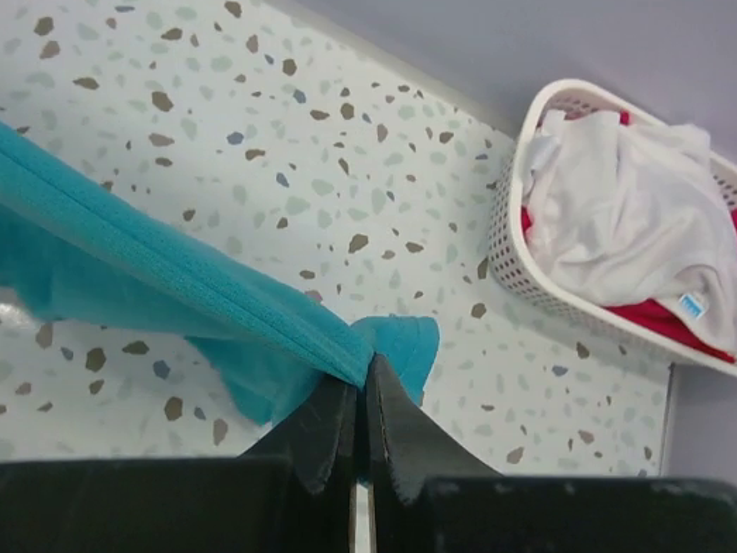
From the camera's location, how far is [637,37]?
20.16 inches

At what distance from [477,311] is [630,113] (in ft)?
0.868

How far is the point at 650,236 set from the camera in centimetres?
50.7

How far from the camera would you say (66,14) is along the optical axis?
488 millimetres

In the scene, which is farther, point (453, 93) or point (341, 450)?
point (453, 93)

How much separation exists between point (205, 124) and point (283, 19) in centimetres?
14.9

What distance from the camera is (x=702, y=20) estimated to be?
480mm

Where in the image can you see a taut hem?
[116, 241]

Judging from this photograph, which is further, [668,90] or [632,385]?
[632,385]

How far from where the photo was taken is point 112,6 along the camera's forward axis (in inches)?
19.83

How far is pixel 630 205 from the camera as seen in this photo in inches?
20.23

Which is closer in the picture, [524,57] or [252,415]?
[252,415]

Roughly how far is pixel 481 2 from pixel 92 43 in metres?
0.356

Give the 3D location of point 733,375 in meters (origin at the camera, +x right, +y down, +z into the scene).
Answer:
(0.365, 0.099, 0.547)

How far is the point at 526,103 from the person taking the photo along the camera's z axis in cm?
61.8

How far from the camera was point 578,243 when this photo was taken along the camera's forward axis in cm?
50.8

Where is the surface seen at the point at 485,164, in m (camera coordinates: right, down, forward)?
(0.127, -0.122, 0.608)

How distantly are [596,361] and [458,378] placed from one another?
0.172 metres
